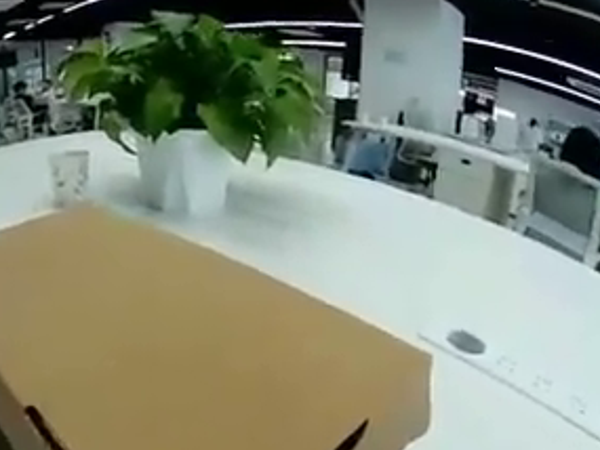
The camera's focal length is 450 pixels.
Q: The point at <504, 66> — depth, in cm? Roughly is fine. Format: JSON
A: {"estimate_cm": 564}
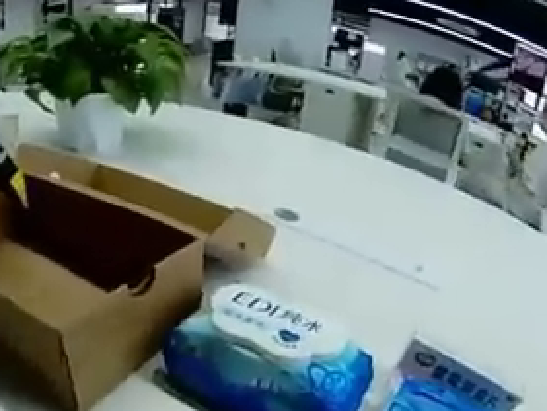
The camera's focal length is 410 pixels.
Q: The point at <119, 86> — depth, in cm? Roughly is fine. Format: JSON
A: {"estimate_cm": 70}
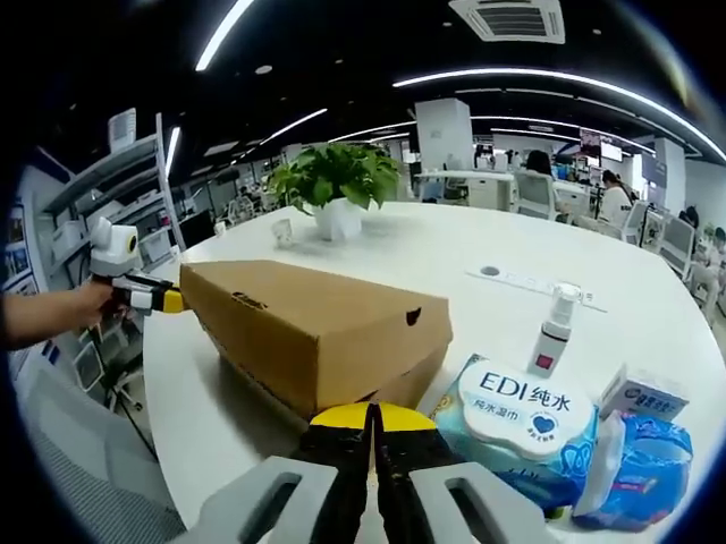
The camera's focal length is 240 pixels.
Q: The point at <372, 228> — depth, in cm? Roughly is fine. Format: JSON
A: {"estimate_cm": 77}
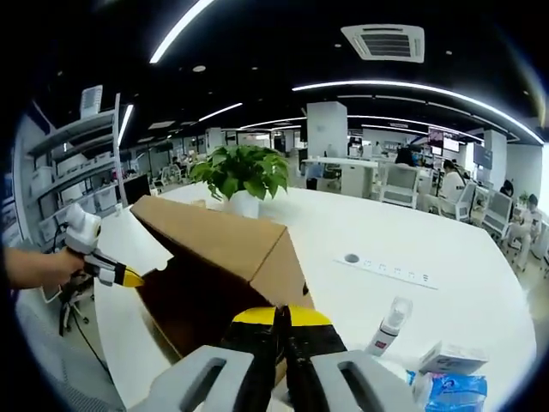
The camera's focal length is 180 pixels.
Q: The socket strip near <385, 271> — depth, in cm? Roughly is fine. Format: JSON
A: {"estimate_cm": 38}
